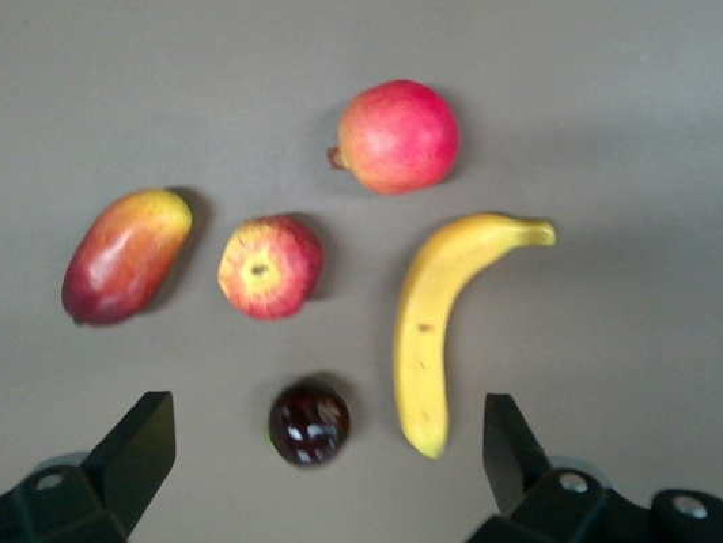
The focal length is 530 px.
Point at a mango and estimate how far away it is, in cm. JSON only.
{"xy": [124, 256], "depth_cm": 36.7}
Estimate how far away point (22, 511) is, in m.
0.096
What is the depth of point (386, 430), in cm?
41.5
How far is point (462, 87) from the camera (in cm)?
38.1
